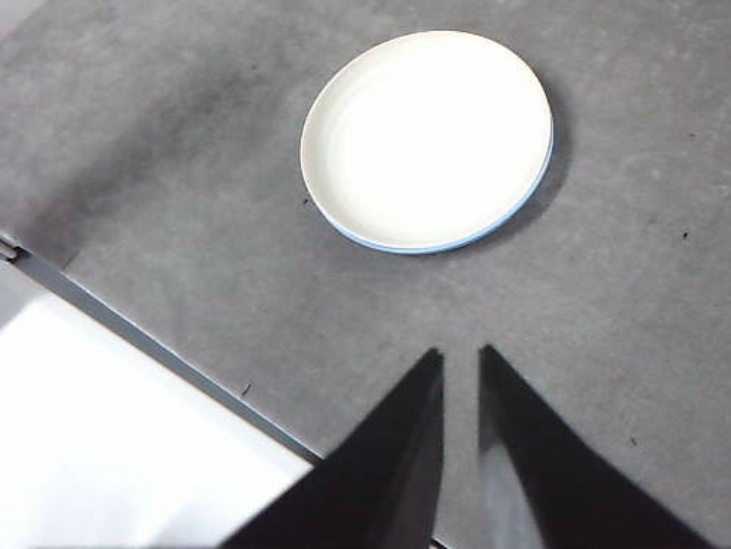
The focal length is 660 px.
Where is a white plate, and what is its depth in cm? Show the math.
Position in the image: (424, 140)
Opposite edges: (300, 142), (552, 142)
Apparent size = 552 - 300 = 252 px
Actual size ~ 20.9 cm
Depth = focal length * actual size / apparent size = 660 * 20.9 / 252 = 54.7 cm
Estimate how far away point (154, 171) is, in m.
0.603
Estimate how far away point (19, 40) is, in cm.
74.7
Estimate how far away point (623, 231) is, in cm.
47.7
